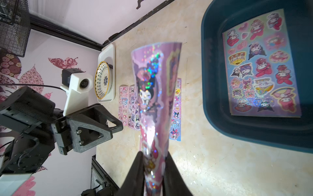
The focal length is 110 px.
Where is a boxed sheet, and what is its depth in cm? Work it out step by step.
Position in the image: (259, 68)
Opposite edges: (252, 18), (266, 116)
Size in pixels = sqrt((266 - 252)^2 + (116 - 18)^2) = 99 px
True size ≈ 17.3 cm
Distance from the camera = focal length * true size / size in pixels = 110 * 17.3 / 99 = 19.2 cm
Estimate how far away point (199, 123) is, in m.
0.277
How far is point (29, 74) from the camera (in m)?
0.556
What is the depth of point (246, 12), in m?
0.216
